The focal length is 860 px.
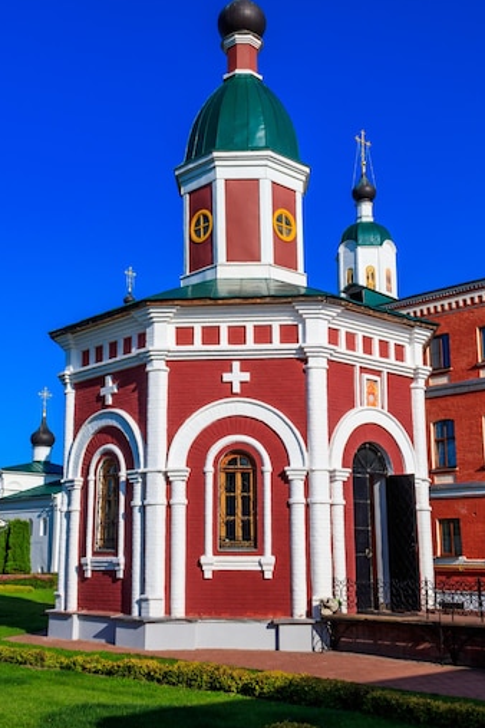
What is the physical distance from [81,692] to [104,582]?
5.41 metres

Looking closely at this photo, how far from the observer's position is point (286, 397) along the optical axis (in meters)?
15.0

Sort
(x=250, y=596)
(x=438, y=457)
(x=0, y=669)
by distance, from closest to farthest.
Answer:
1. (x=0, y=669)
2. (x=250, y=596)
3. (x=438, y=457)

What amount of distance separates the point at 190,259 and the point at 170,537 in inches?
241

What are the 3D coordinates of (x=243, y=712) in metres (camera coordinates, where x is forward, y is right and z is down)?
(9.05, 0.01, 3.61)

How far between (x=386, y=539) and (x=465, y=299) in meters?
10.8

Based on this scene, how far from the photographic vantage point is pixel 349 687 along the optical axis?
9.56 meters

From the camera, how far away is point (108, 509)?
16213mm

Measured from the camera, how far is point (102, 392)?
16.5 m

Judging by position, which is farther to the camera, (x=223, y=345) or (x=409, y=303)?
(x=409, y=303)

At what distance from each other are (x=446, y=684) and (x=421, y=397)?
23.3ft

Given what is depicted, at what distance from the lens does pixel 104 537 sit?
16140 mm

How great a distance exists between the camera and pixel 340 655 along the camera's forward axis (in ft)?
44.7

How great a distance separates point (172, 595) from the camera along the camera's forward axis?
1447 cm

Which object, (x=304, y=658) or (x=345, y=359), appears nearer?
(x=304, y=658)

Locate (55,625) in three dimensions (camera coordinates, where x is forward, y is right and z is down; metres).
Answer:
(16.34, -3.51, 4.90)

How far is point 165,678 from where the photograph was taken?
36.1 feet

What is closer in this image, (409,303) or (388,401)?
(388,401)

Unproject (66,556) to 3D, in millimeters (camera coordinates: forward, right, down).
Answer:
(16568, -3357, 3667)

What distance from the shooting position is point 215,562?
14.6 m

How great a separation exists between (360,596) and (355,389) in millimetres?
3673

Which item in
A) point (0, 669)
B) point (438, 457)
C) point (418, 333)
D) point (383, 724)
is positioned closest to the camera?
point (383, 724)

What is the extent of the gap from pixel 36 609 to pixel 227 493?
13.0 metres
